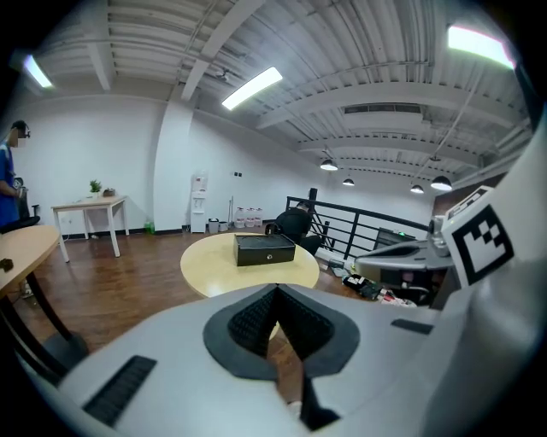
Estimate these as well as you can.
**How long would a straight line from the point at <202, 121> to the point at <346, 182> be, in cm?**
Close to 535.5 cm.

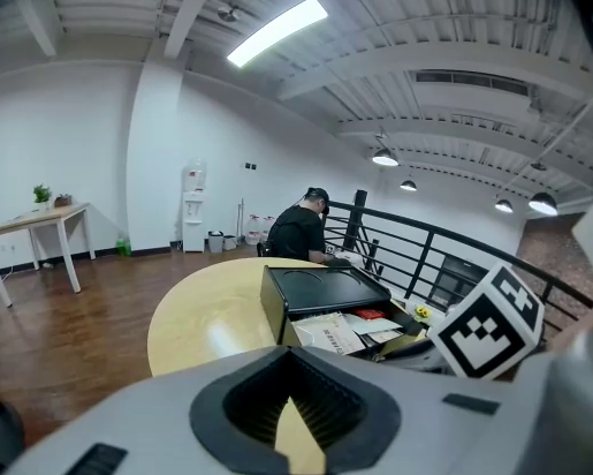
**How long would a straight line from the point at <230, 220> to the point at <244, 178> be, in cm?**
Close to 75.8 cm.

